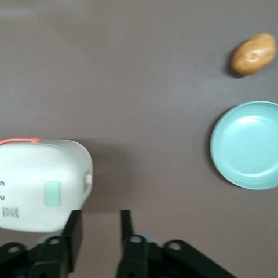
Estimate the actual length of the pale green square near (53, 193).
roughly 4.4 cm
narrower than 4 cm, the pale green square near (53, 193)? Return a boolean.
true
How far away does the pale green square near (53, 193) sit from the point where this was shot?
roughly 38.2 cm
